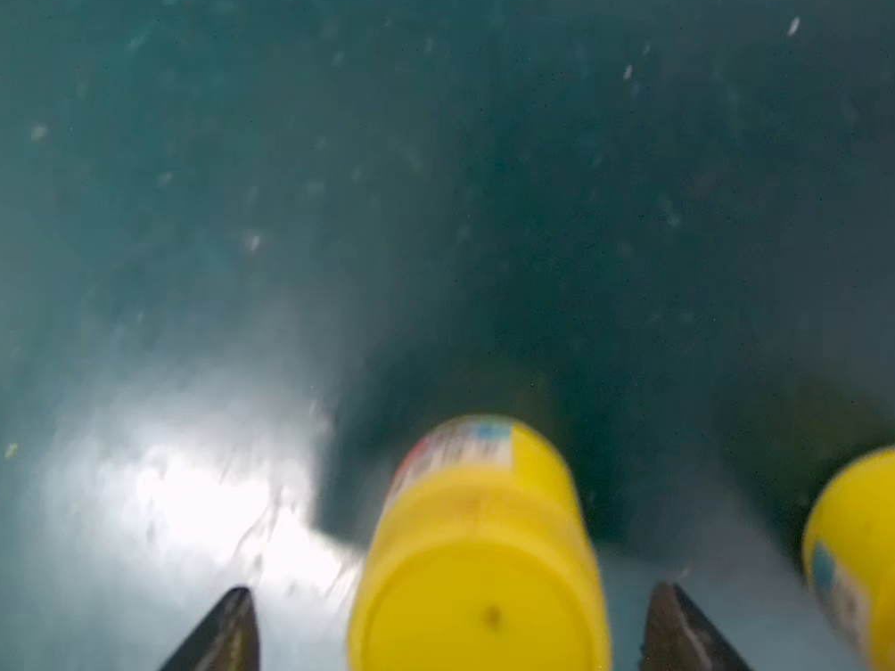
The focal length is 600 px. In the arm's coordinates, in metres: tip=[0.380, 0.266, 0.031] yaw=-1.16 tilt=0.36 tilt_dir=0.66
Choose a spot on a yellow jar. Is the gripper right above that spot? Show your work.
Yellow jar: at (480, 638)
Spot straight below the gripper: (441, 623)
Error right in the picture ≈ 0.007 m
Error up in the picture ≈ 0.013 m (measured parallel to the ground, though from here the point appears below the landing spot)
Picture right, in the arm's axes = (cos(yaw), sin(yaw)) = (cos(-1.16), sin(-1.16)) = (0.399, -0.917)
Picture up, in the arm's axes = (-sin(yaw), cos(yaw)) = (0.917, 0.399)
Move = error right × picture right + error up × picture up = 0.007 × (0.399, -0.917) + 0.013 × (0.917, 0.399) = (0.015, -0.001) m
Target = tip + move = (0.380, 0.266) + (0.015, -0.001) = (0.395, 0.265) m
Length of the move = √(0.015² + (-0.001)²) = 0.015 m
Lined up (within 0.02 m)? 0.015 < 0.02, so yes
